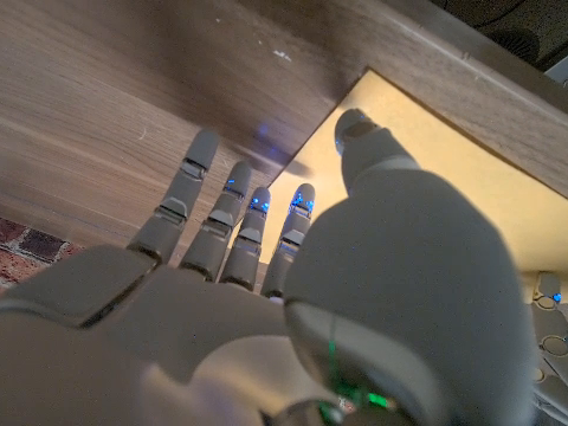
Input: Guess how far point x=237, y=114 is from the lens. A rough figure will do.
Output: 168 millimeters.
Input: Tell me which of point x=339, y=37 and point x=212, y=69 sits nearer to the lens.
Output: Point x=339, y=37.
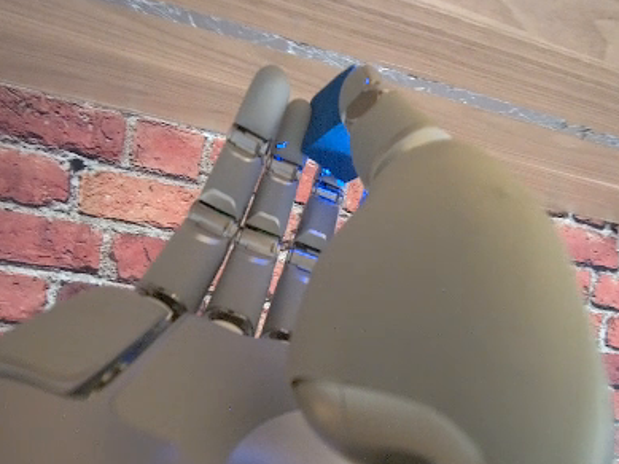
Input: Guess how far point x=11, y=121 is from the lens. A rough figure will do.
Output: 447 millimeters.
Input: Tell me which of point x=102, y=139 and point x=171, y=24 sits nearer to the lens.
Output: Point x=171, y=24.
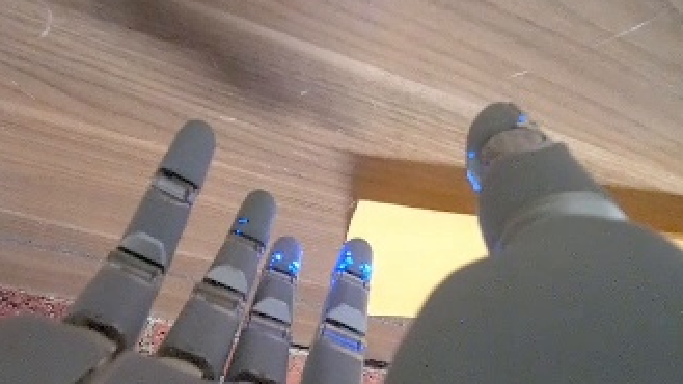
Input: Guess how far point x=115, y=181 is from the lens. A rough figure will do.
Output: 309 millimeters.
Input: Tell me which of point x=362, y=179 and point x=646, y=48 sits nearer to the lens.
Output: Point x=646, y=48.
